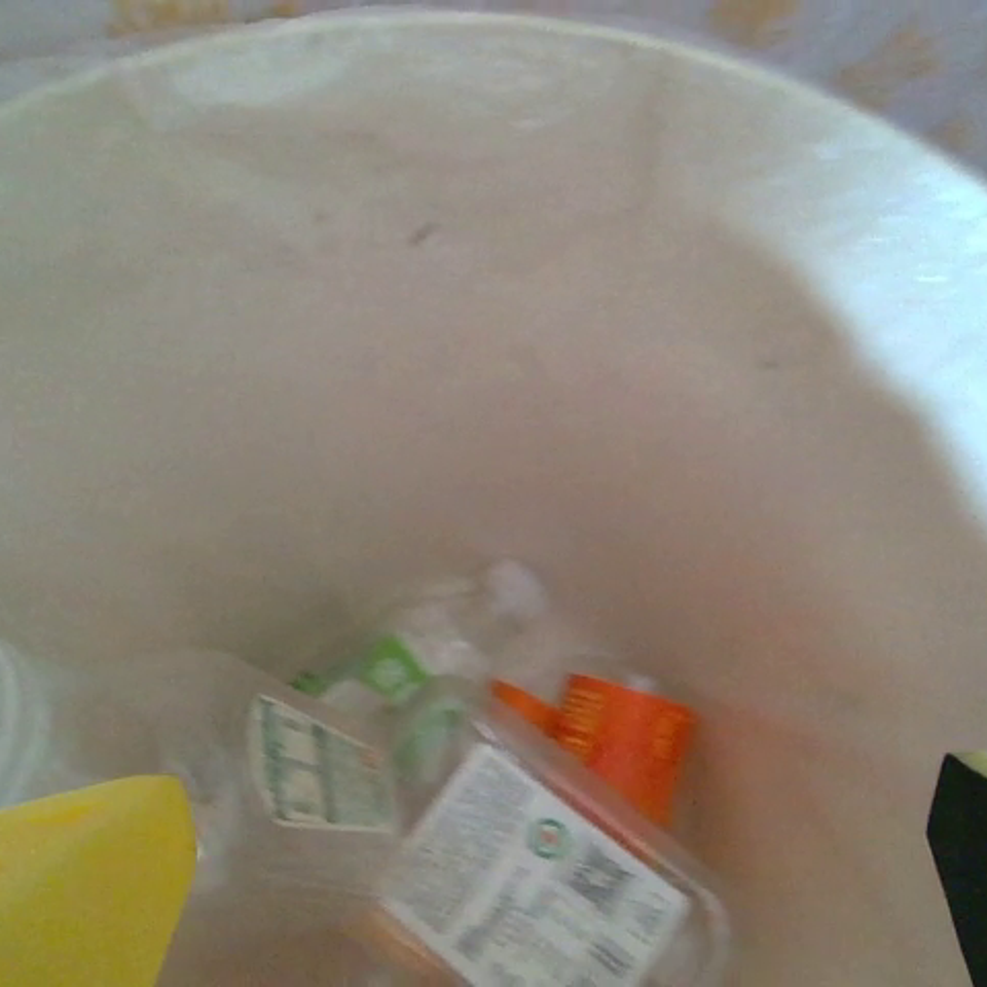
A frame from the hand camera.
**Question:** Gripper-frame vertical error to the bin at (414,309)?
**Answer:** 1.1 in up

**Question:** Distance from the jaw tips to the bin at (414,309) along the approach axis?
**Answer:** Approx. 5.0 in

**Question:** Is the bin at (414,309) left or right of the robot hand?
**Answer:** Left

